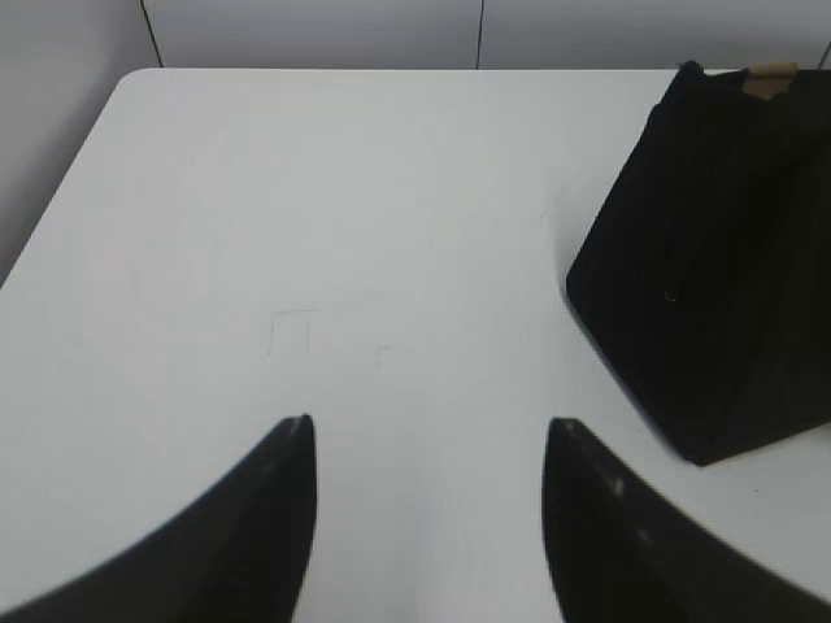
**How far must I translate sideways so my jaws align with the bag at <699, 279>?**
13.4 centimeters to the right

**In the approach direction, what's the distance between the fingertips and the bag at <699, 279>?**
around 19.7 centimeters

